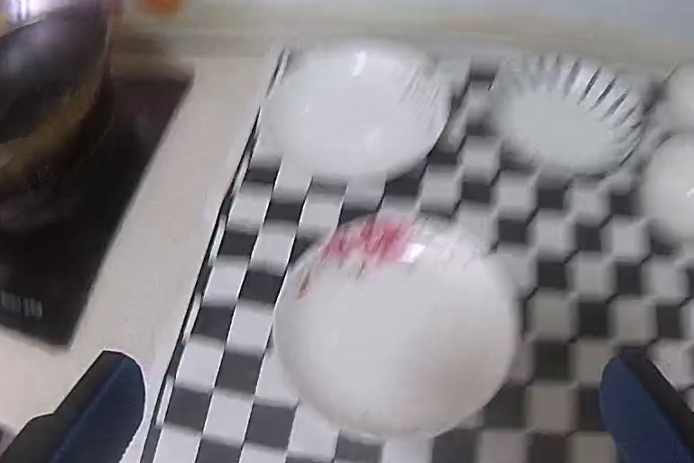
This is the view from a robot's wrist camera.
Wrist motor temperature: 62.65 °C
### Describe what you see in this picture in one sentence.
Several white dishes, one with a pinkish-red design, sit on a black and white checked surface beside a black cooktop with a dark pot on it.

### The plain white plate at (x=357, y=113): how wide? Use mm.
Roughly 202 millimetres.

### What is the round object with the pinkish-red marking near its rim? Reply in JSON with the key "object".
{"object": "plate"}

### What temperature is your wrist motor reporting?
62.65 °C

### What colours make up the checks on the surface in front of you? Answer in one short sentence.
The checks are black and white.

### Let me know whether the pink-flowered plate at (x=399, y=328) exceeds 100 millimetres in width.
yes

